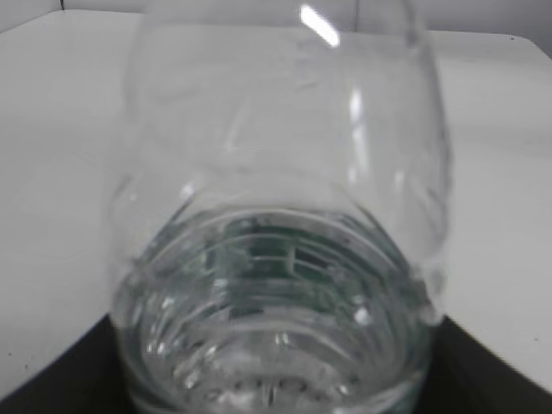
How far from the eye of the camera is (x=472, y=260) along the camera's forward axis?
250mm

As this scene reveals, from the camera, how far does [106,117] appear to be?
36.5cm

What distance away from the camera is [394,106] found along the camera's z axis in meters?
0.401

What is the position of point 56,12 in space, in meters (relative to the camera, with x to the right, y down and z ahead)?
(-0.264, -0.234, 0.588)

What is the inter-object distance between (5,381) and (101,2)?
534mm

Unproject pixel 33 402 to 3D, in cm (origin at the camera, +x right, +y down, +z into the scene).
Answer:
(-3.6, 2.9, 7.6)

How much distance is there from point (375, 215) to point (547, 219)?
9.1cm

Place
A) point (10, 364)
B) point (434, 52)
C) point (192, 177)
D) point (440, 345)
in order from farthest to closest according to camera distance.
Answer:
point (434, 52)
point (192, 177)
point (10, 364)
point (440, 345)

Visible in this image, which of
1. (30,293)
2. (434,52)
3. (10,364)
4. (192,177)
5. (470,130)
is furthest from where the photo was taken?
(434,52)

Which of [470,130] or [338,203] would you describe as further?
[470,130]

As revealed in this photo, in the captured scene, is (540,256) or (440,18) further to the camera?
(440,18)

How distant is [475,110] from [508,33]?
0.768 feet

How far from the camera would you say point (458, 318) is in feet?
0.718

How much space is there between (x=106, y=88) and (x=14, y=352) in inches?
10.50

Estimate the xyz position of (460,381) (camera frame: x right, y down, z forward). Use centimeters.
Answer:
(2.9, 2.8, 8.3)

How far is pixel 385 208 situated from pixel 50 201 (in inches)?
7.41

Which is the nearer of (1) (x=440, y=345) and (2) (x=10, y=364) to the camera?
(1) (x=440, y=345)

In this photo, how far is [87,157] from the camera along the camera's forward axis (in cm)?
31.7

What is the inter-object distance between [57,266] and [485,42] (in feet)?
1.603

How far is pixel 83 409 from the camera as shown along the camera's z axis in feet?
0.249

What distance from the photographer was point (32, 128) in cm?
34.6

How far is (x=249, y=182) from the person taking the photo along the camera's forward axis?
305 millimetres

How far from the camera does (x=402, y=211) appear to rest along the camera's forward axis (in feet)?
0.947
